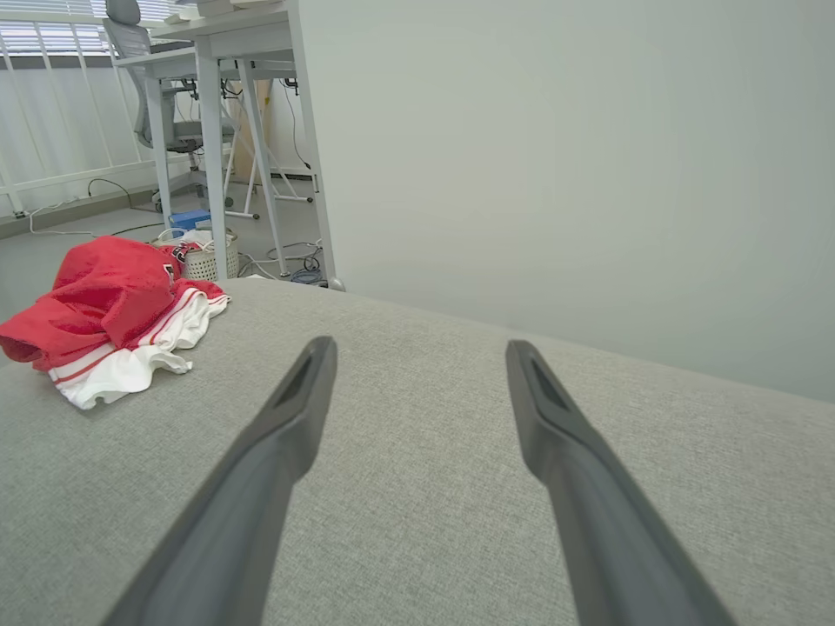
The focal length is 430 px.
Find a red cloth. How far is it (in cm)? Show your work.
Location: (118, 285)
Edge pixels: (72, 248), (124, 346)
Apparent span = sqrt((124 - 72)^2 + (346 - 248)^2) = 111 px
Actual span ≈ 11.1 cm
Distance from the camera = focal length * actual span / apparent span = 430 * 11.1 / 111 = 43.0 cm
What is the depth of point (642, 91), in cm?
47.4
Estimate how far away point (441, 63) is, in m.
0.59
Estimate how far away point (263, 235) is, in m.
2.12
